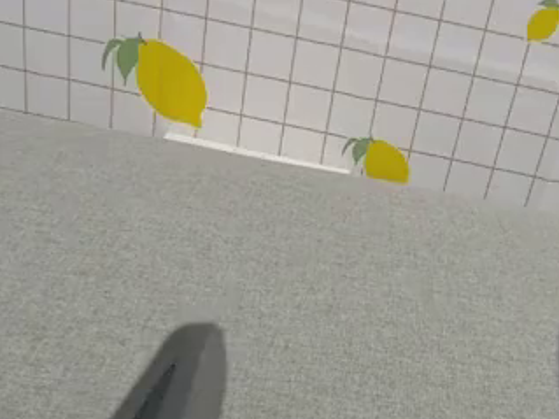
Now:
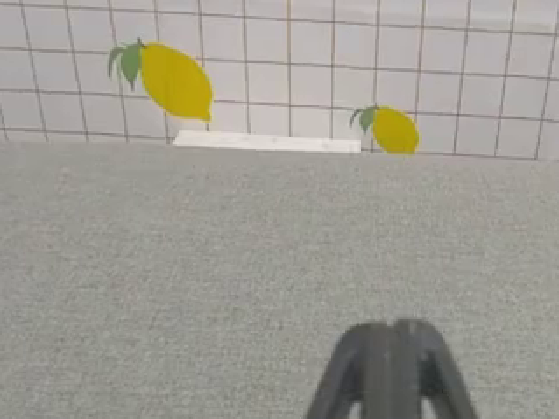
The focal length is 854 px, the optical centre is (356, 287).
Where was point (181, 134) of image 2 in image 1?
[169, 136]
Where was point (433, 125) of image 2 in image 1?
[425, 165]
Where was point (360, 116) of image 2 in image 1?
[353, 146]
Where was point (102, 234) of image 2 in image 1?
[97, 220]
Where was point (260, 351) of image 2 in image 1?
[262, 369]
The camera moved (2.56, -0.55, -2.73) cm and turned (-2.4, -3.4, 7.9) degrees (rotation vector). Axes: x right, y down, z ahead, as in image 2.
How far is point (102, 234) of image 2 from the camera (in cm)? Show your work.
In image 1: (97, 220)
Lens distortion: small
Corrected for the turn = (97, 220) rotated by (2.4, 3.4, -7.9) degrees = (141, 218)
Disparity in x = 141 - 102 = 39 px
Pixels from centre = 141 - 356 = -215 px
Depth = (focal length * move right - pixels from centre * move ahead) / disparity = (854 * 2.56 - (-215) * (-2.73)) / 39 = (2186.24 - 586.95) / 39 = 1599.29 / 39 = 41.0 cm
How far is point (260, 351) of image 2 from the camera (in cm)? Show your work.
In image 1: (262, 369)
Lens distortion: small
Corrected for the turn = (262, 369) rotated by (2.4, 3.4, -7.9) degrees = (323, 341)
Disparity in x = 323 - 260 = 63 px
Pixels from centre = 323 - 356 = -33 px
Depth = (focal length * move right - pixels from centre * move ahead) / disparity = (854 * 2.56 - (-33) * (-2.73)) / 63 = (2186.24 - 90.09) / 63 = 2096.15 / 63 = 33.3 cm
